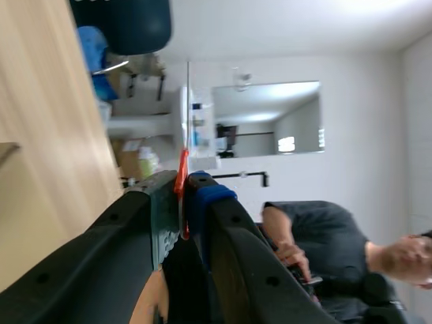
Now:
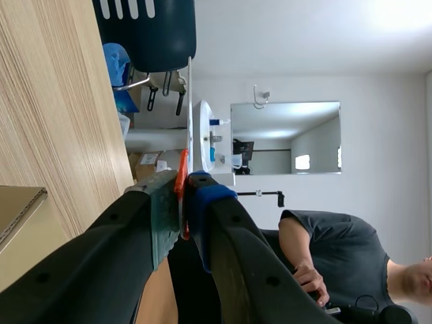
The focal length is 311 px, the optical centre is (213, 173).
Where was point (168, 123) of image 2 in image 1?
[149, 109]
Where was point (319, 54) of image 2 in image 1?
[298, 34]
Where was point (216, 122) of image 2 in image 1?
[198, 106]
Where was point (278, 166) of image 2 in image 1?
[261, 148]
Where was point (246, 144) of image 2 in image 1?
[229, 128]
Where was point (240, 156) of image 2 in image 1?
[223, 139]
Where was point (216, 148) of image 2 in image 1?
[199, 133]
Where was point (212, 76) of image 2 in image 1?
[192, 60]
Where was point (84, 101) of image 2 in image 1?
[59, 79]
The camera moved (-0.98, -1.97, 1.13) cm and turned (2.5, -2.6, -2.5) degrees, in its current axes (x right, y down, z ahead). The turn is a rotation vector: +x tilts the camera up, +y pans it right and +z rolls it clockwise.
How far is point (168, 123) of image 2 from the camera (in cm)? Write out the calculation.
Same point in image 1: (149, 109)
Lens distortion: small
With the camera's turn undone = (149, 109) rotated by (-2.5, 2.6, 2.5) degrees = (167, 121)
Shift in y = 121 − 123 = -2 px, too small to triangulate
Depth ≈ 264.5 cm
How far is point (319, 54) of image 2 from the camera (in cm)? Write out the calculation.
Same point in image 1: (298, 34)
Lens distortion: small
With the camera's turn undone = (298, 34) rotated by (-2.5, 2.6, 2.5) degrees = (317, 52)
Shift in x = 317 − 319 = -2 px, too small to triangulate
Depth ≈ 234.5 cm
